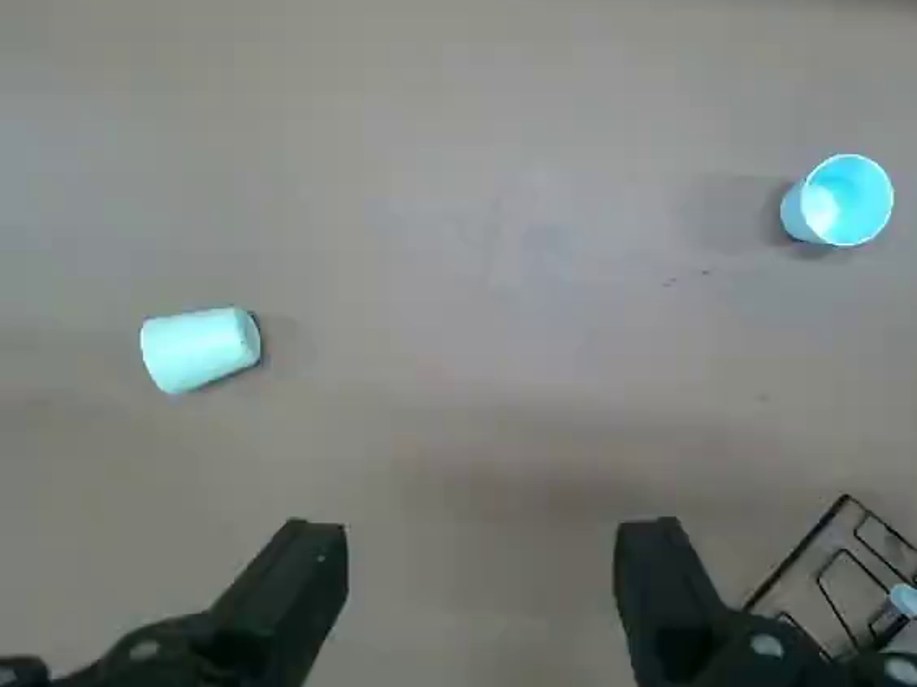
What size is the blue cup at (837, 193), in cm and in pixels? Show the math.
Physical size ~ 7.9 cm
Edge pixels: (837, 155), (837, 246)
Size in pixels = 246 - 155 = 91 px
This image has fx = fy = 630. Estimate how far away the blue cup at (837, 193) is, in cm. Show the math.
Depth = focal length * physical size / size in pixels = 630 * 7.9 / 91 = 54.7 cm
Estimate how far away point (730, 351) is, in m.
0.618
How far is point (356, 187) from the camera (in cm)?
61.4
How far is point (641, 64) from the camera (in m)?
0.600
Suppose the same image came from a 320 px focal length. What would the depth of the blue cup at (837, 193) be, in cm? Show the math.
Depth = focal length * physical size / size in pixels = 320 * 7.9 / 91 = 27.8 cm
